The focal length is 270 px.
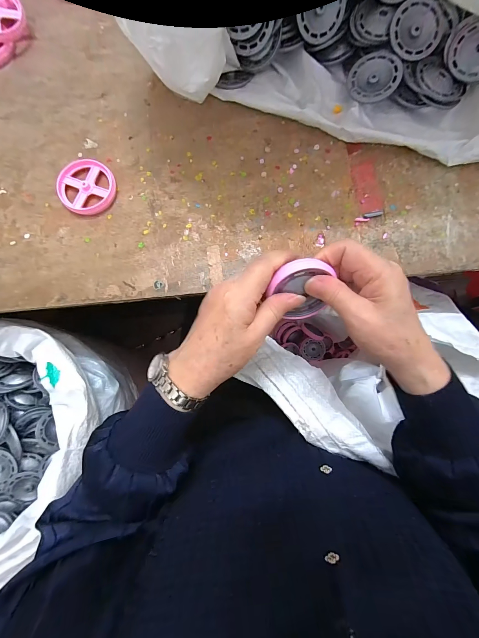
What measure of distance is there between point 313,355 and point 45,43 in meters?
0.733

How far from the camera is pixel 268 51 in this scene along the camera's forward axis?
0.319 m

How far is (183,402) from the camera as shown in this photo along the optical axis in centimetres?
23.1

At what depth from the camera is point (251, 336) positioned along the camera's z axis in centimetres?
22.3

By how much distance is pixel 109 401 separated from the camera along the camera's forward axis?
0.387 meters

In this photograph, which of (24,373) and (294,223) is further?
(24,373)

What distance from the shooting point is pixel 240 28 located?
0.979 ft

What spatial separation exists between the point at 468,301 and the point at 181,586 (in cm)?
107.5

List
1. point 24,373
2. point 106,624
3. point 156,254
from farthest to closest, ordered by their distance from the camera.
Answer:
point 24,373 > point 156,254 > point 106,624

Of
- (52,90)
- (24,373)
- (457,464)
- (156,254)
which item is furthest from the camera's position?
(24,373)

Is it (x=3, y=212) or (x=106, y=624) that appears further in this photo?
(x=3, y=212)

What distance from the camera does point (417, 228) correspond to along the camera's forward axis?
0.321 meters

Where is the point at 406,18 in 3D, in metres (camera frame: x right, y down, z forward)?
(0.188, -0.338, 0.307)

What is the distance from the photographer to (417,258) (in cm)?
31.5

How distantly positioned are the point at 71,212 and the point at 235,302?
0.248 meters

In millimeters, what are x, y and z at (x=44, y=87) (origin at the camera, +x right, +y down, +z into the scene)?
(-250, -296, 349)

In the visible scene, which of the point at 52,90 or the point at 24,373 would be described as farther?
the point at 24,373

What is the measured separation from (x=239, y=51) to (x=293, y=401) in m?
0.424

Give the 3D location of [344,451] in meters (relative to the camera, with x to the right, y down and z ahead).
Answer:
(0.124, 0.155, 0.320)

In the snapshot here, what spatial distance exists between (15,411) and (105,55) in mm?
508

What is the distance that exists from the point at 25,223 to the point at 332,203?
0.363 m

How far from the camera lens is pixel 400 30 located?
12.15 inches

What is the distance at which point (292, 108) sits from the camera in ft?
1.047
